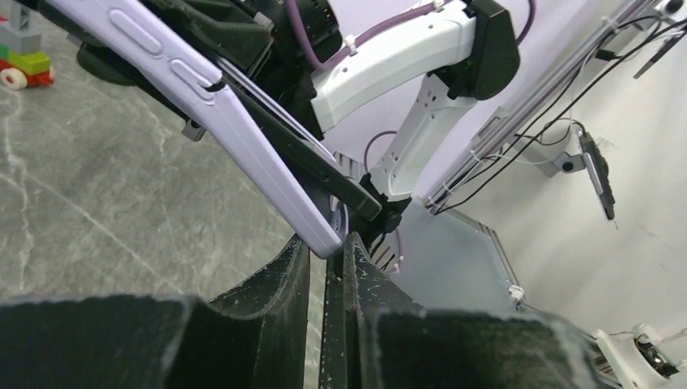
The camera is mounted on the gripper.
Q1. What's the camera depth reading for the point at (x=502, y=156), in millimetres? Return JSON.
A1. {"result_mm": 848}

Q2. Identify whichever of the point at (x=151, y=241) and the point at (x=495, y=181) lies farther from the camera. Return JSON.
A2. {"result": "point at (x=495, y=181)"}

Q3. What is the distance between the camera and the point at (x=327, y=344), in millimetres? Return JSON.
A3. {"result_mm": 474}

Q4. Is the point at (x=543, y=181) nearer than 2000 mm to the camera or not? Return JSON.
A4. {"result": true}

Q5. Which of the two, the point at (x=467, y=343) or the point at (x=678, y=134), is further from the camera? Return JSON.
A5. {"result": "point at (x=678, y=134)"}

